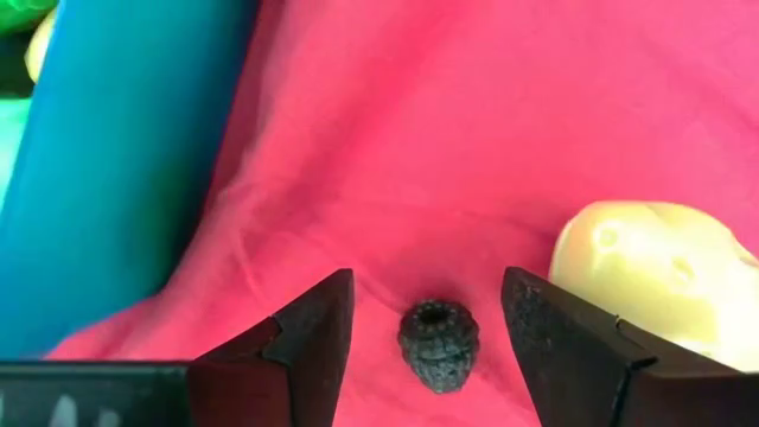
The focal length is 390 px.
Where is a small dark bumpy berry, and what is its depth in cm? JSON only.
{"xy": [439, 332], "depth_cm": 11.2}
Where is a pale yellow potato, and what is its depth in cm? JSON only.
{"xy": [652, 260], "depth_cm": 8.7}
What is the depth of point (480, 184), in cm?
12.3
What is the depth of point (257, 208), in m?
0.127
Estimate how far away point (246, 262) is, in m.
0.127
